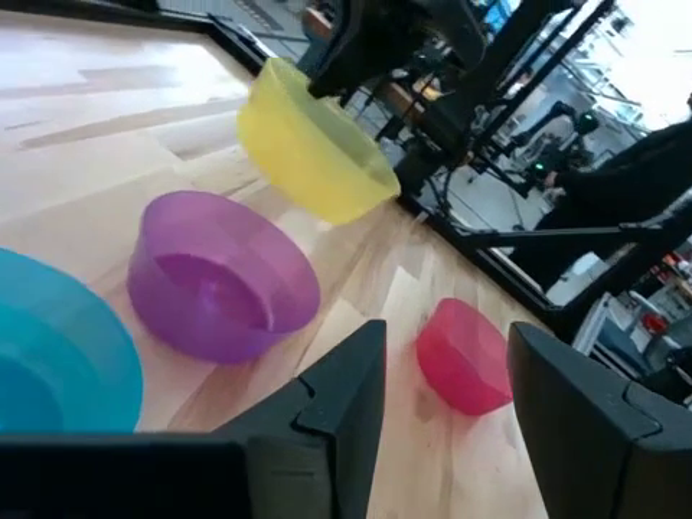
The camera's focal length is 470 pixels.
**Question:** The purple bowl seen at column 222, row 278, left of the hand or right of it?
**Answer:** Looks like left.

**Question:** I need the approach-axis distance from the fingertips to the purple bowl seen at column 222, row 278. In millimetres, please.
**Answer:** About 213mm, forward only.

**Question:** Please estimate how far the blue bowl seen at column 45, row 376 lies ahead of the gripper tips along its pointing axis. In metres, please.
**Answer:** Approx. 0.081m.

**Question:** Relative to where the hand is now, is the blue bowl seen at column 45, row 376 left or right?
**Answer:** That's left.

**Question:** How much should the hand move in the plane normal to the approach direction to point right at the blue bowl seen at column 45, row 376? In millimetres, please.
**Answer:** The gripper should go 176mm left and 64mm down.

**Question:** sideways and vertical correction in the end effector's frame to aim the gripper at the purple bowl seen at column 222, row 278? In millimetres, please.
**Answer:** It's 147mm left and 69mm down.

